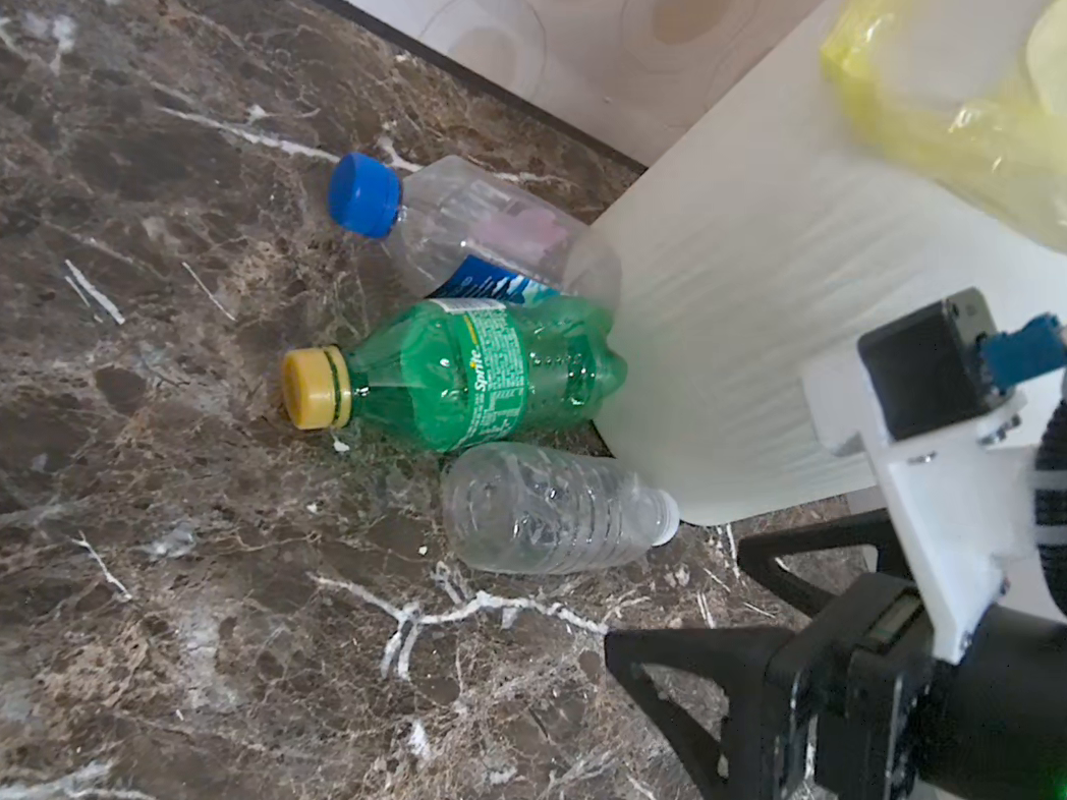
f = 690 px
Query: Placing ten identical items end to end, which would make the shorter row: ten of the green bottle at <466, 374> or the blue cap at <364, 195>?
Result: the blue cap
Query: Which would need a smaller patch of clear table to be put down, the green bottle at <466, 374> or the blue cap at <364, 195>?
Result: the blue cap
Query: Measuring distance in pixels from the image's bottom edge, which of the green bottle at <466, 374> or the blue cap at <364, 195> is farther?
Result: the blue cap
